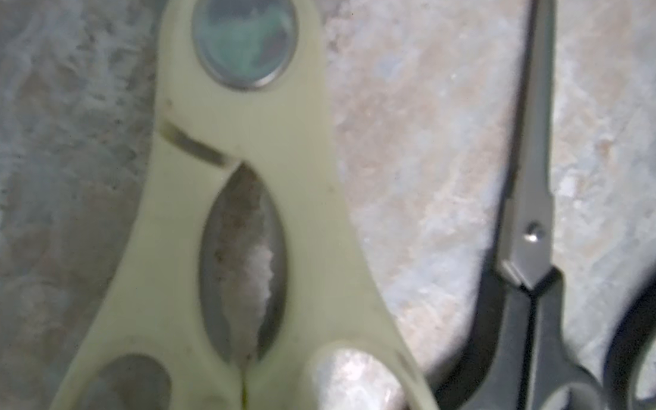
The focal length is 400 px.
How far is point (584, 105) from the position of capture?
0.395 ft

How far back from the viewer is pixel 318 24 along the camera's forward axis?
0.07 metres

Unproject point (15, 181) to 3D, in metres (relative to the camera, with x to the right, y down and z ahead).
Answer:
(-0.059, -0.004, 0.066)

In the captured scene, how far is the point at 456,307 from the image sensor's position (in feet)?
0.38

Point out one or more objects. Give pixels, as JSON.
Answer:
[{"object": "round shiny pivot", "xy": [245, 29]}]

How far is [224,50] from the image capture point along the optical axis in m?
0.07

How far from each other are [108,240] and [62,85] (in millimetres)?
29

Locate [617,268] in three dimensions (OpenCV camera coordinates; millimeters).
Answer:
(83, 18, 139)

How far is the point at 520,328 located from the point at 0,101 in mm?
130

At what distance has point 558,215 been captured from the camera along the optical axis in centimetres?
12.5

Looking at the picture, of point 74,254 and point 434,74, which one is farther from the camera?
point 434,74

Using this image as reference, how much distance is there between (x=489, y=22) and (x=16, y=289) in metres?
0.12

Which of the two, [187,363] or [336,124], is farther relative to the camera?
[336,124]

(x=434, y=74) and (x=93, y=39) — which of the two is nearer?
(x=93, y=39)

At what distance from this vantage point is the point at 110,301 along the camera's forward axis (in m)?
0.06

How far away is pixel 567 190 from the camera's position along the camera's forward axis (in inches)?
4.89

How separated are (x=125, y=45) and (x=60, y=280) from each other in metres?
0.05

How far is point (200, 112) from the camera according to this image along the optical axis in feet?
0.21
